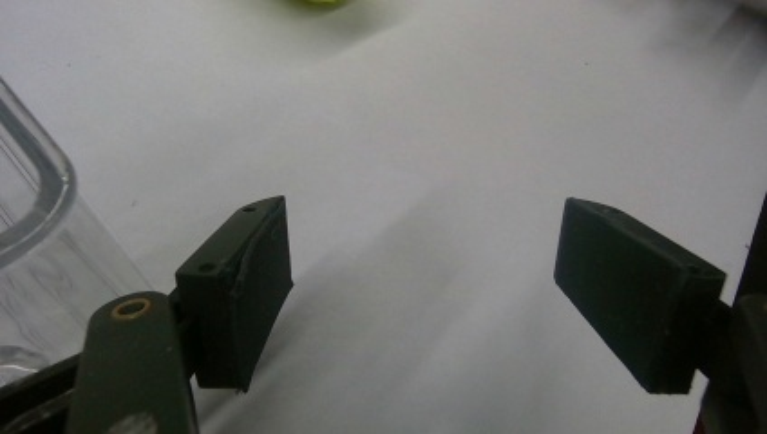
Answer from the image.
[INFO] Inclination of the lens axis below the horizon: 60°
